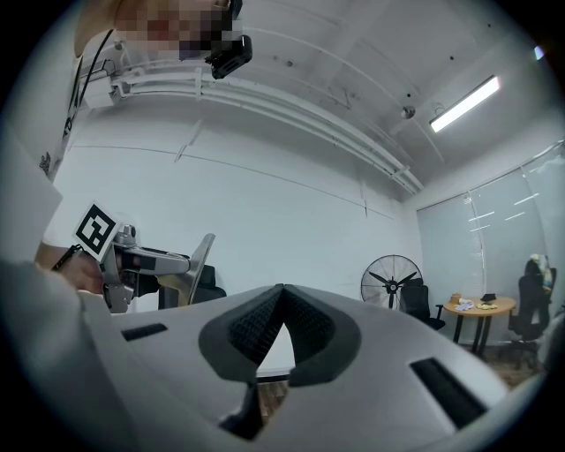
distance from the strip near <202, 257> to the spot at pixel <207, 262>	1.0 m
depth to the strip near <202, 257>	0.2 m
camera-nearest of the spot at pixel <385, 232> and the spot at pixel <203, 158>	the spot at pixel <203, 158>
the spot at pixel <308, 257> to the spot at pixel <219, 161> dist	1.4 m
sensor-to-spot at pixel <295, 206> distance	1.4 m
